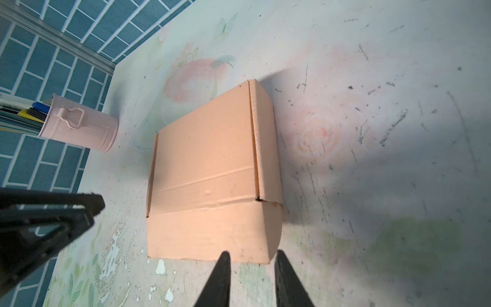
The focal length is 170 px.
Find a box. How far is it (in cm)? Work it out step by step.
Position in the image: (210, 164)
Edges: (212, 260), (219, 96)
Size in the image = √((219 − 212)² + (260 − 96)²) = 164 px
True size ≈ 13.9 cm
Distance = focal length × true size / size in the image = 170 × 13.9 / 164 = 14.4 cm
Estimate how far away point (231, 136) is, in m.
0.152
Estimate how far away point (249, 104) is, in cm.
15.0
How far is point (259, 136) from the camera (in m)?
0.139
